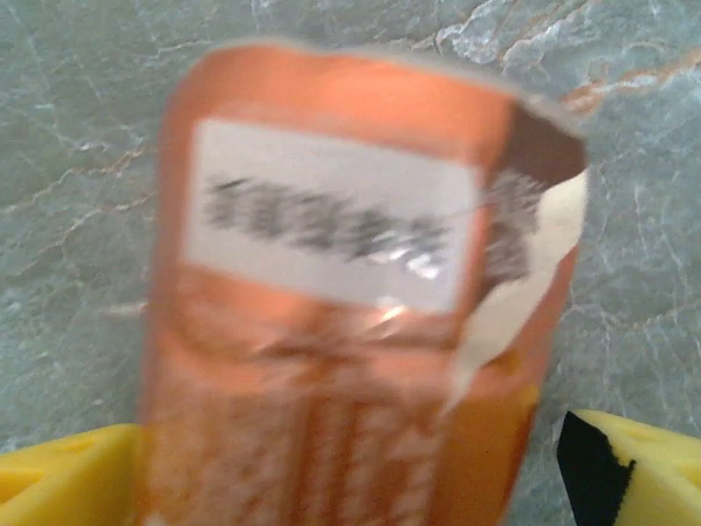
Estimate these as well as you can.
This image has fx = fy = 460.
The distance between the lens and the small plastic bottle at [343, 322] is 73mm.
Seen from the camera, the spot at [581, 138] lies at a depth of 103mm.
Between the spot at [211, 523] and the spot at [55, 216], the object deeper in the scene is the spot at [55, 216].
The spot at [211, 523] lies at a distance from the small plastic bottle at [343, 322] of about 39mm.
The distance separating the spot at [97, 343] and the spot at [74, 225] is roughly 28mm.
